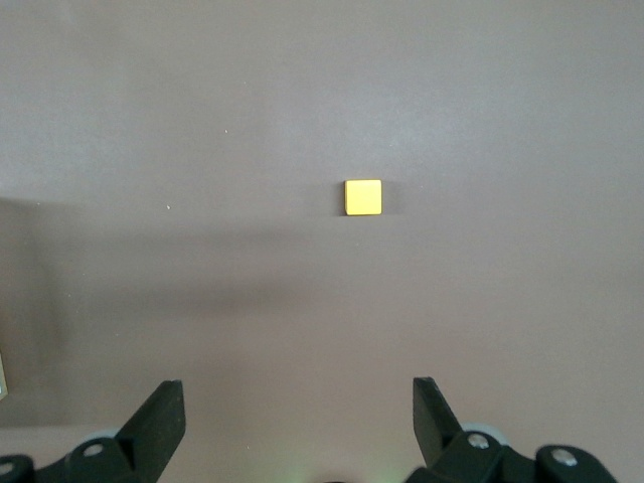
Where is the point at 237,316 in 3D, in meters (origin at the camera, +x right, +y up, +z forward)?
(-0.145, -0.123, 0.654)

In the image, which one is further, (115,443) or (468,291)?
(468,291)

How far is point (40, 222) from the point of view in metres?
0.629

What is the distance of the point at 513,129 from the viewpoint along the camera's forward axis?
59.7cm

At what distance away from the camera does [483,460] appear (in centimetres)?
9.7

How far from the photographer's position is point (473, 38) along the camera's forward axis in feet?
1.886

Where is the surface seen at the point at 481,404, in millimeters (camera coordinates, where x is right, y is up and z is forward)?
(275, -283, 679)

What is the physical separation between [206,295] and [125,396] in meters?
0.245

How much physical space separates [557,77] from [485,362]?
0.469 m

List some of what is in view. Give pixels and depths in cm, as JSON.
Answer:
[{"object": "yellow block", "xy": [362, 198], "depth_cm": 58.8}]

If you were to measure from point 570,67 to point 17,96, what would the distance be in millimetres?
843

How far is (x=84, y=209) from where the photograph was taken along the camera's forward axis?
625mm

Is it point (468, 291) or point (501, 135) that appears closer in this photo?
point (501, 135)

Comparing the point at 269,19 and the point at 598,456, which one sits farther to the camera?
the point at 598,456

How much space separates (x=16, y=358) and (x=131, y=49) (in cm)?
55.7

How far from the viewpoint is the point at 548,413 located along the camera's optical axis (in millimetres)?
680

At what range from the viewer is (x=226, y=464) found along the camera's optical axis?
70.5 centimetres

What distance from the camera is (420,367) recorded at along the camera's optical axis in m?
0.668
